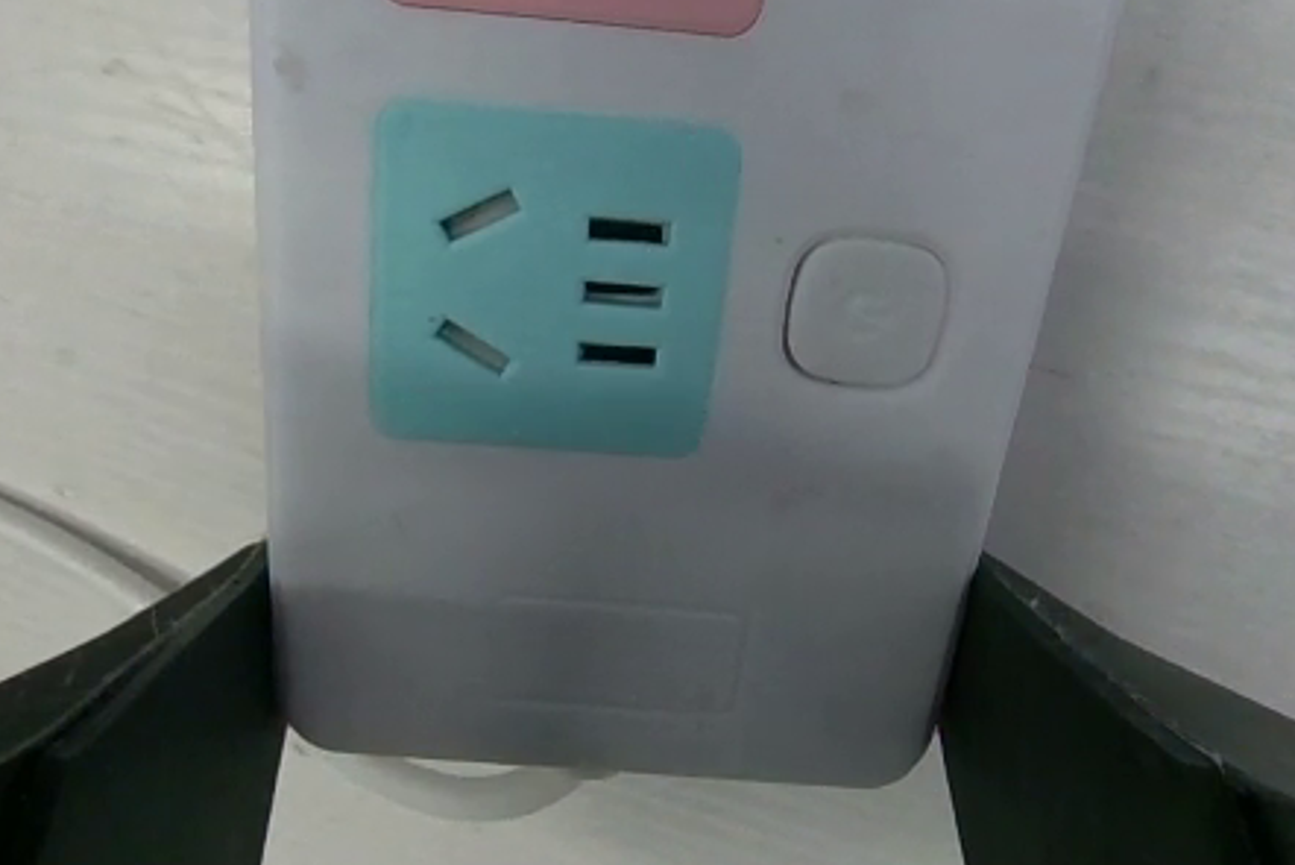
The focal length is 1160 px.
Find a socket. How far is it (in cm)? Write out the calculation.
Pixel: (839, 535)
Edges: (265, 266), (1053, 266)
Size in pixels = 1053 − 265 = 788 px
True size ≈ 7.6 cm
Distance from the camera = focal length × true size / size in pixels = 1160 × 7.6 / 788 = 11.2 cm
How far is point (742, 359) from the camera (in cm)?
11.4
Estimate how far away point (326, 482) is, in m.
0.12
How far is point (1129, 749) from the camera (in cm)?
8.8
